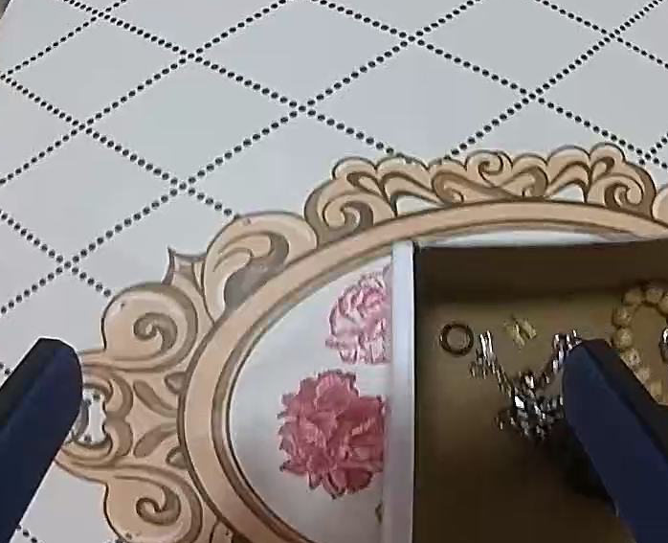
Compute the depth of the point at (267, 260) in camera coordinates. Answer: 23.6 cm.
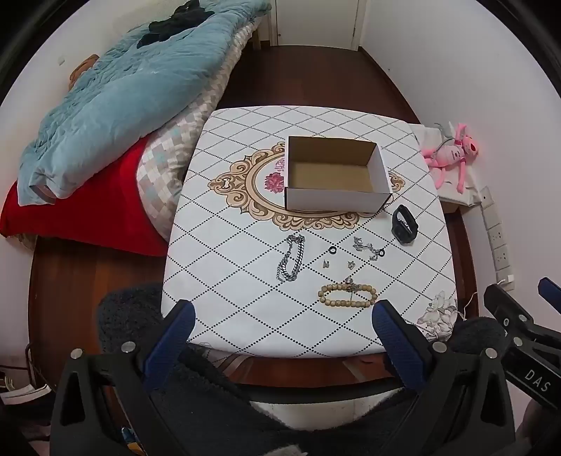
Compute the depth of the point at (292, 268) in camera coordinates. Answer: 34.5 cm.
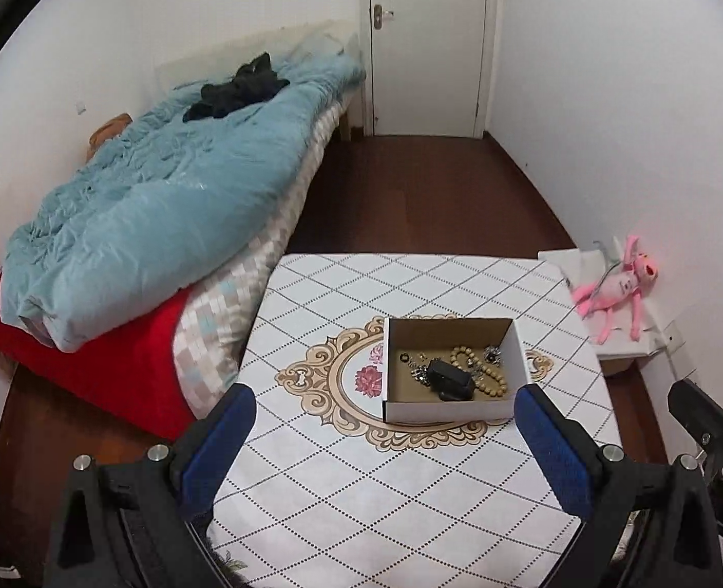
Compute the depth of the point at (491, 455) in camera coordinates. Answer: 33.3 cm.
